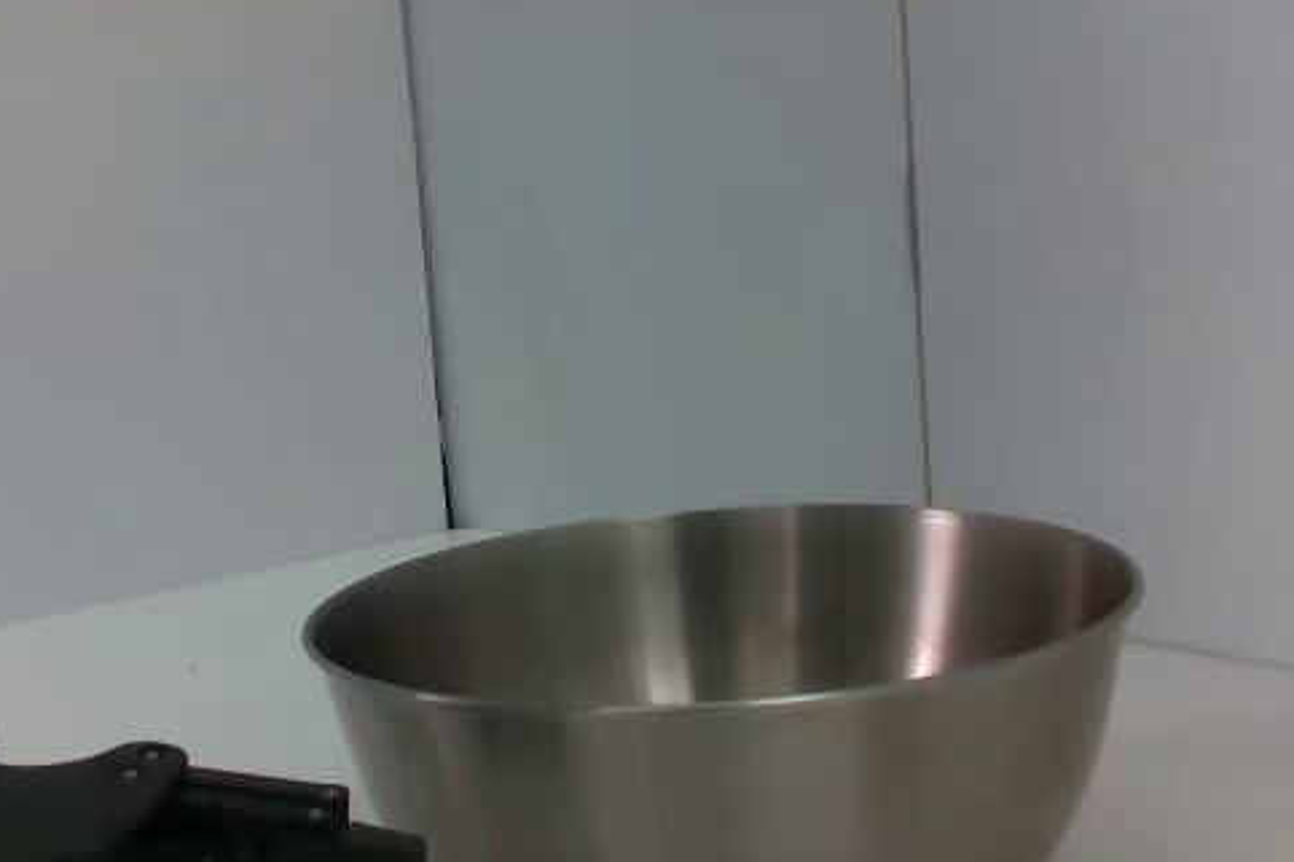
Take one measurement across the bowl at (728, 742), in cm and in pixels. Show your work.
True size ≈ 18.1 cm
Opposite edges: (364, 778), (1104, 729)
Size in pixels = √((1104 − 364)² + (778 − 729)²) = 742 px
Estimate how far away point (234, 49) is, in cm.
95.2
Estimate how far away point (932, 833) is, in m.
0.366
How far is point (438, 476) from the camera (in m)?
1.062
